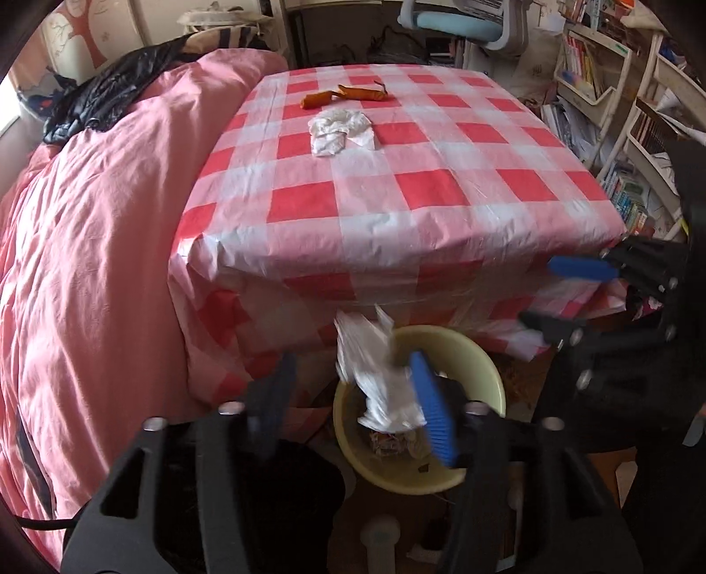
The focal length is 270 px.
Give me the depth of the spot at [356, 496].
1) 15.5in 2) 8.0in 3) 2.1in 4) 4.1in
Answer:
1)
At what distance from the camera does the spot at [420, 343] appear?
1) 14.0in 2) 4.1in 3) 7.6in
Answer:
1)
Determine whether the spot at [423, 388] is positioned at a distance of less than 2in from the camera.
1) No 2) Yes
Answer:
1)
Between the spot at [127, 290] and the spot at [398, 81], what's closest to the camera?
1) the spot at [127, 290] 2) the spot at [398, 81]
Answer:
1)
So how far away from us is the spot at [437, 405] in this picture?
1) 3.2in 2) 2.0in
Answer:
1)
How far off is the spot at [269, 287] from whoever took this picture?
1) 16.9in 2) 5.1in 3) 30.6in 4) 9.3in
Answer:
4)
